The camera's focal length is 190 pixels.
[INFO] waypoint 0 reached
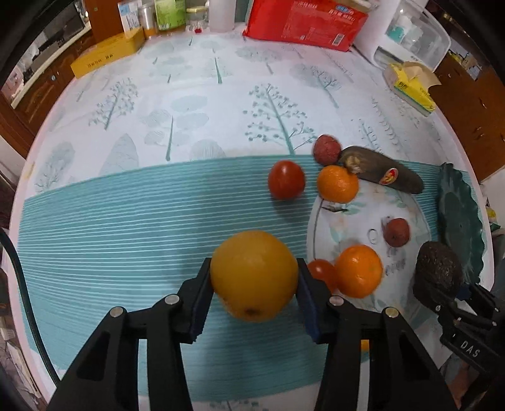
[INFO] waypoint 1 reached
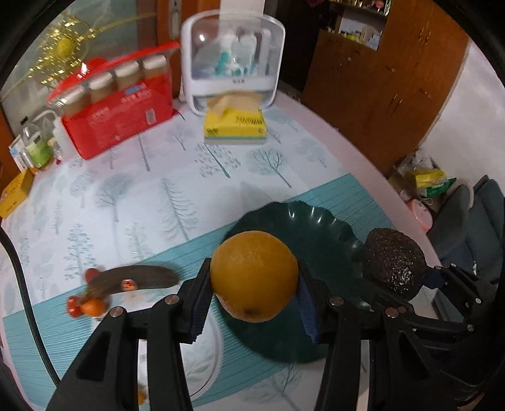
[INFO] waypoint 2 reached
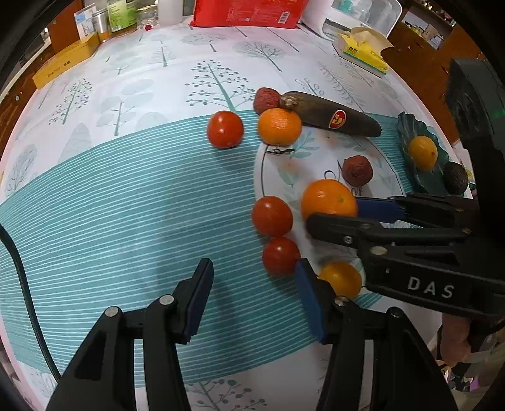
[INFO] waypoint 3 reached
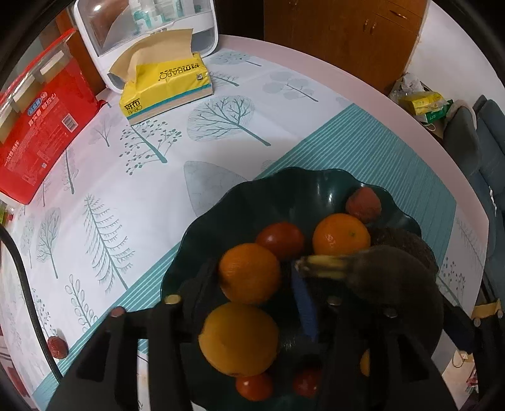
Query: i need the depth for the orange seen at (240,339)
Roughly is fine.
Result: ~9 centimetres
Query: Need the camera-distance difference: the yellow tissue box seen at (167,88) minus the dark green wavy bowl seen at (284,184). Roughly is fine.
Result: ~5 centimetres
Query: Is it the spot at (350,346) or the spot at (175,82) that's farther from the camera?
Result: the spot at (175,82)
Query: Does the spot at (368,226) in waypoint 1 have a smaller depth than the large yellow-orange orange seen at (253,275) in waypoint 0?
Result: no
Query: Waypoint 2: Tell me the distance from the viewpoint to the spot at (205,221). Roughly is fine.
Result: ~14 centimetres
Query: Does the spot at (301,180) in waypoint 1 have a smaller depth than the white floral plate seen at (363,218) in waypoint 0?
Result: no
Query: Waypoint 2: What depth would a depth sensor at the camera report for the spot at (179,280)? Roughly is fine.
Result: ~13 centimetres
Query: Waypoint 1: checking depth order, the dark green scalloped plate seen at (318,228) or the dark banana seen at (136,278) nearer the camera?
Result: the dark banana
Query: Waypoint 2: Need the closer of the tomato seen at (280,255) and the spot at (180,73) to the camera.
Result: the tomato seen at (280,255)
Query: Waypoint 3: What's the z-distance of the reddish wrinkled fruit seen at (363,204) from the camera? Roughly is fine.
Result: ~13 centimetres
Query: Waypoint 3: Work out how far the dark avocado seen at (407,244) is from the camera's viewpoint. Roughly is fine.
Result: ~10 centimetres
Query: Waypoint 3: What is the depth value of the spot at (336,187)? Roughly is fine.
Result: ~15 centimetres
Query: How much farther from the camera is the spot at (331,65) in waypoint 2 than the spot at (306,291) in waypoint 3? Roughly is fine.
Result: 19 centimetres
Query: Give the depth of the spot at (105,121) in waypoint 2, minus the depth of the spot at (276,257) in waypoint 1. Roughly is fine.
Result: 6 centimetres
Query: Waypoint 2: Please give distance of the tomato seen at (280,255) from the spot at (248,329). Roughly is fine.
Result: ~6 centimetres
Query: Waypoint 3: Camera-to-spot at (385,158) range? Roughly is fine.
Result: ~19 centimetres
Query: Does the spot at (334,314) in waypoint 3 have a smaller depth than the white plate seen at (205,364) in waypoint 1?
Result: yes
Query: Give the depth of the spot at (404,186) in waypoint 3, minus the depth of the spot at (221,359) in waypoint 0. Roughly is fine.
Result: 5 centimetres
